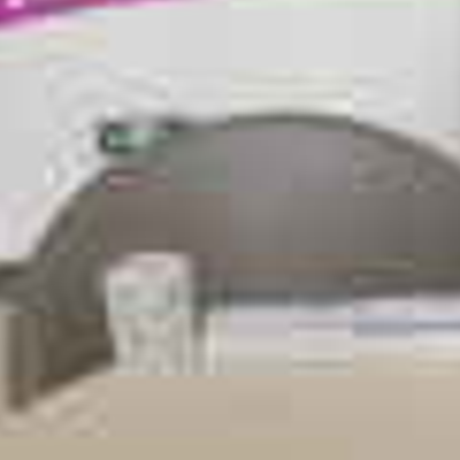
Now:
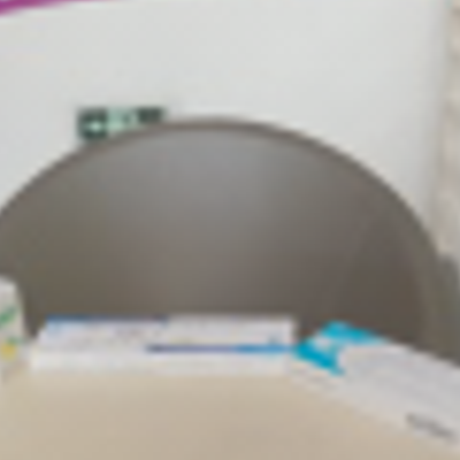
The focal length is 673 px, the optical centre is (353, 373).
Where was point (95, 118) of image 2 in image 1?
[115, 131]
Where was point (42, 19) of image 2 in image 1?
[57, 27]
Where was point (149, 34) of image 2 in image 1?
[171, 41]
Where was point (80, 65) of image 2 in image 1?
[99, 75]
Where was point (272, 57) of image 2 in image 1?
[300, 62]
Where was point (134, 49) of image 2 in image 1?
[156, 57]
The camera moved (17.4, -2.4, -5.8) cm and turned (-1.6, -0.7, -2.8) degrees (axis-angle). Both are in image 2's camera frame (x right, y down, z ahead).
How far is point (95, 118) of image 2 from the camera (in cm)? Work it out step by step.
Same point in image 1: (115, 131)
Lens distortion: too large to triangulate
Depth by eye ≈ 215.1 cm
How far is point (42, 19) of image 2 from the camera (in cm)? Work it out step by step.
Same point in image 1: (57, 27)
Lens distortion: too large to triangulate
Depth by eye ≈ 193.2 cm
